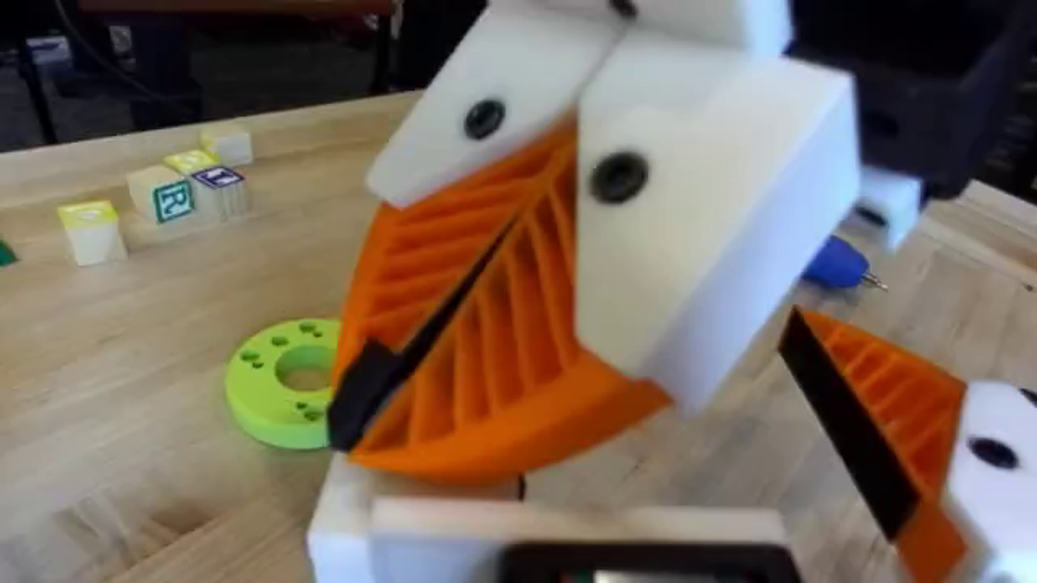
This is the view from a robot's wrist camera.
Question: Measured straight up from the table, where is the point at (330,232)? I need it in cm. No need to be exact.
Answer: 0

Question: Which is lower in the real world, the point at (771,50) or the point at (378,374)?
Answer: point at (378,374)

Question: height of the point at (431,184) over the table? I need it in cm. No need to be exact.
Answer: 23

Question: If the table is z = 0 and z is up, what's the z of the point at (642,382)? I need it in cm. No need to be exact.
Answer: 23

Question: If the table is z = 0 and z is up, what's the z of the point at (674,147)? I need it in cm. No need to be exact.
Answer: 25

